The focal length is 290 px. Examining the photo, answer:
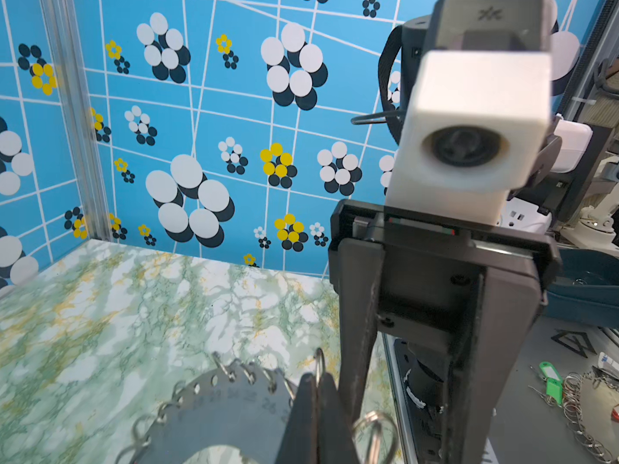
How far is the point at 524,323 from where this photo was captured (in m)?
0.11

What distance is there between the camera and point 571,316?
68.5cm

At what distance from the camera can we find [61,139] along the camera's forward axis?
0.62 m

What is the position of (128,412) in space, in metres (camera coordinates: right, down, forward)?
(-0.243, 0.227, 0.406)

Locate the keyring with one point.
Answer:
(223,412)

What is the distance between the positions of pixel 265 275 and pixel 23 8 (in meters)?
0.64

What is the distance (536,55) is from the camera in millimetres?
66

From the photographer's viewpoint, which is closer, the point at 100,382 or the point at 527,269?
the point at 527,269

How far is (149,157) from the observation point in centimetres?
68.5

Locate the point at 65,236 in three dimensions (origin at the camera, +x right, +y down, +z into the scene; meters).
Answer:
(-0.564, 0.008, 0.683)

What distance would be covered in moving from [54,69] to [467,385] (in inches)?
31.91

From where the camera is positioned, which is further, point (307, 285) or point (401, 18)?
point (307, 285)

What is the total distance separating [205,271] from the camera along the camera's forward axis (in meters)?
0.68

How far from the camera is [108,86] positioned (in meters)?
0.62

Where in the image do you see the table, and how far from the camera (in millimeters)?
[61,339], 483 millimeters

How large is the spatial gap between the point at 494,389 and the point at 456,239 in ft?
0.18

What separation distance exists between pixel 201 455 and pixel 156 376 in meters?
0.14

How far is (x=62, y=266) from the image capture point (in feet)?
2.05

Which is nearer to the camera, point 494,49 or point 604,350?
point 494,49
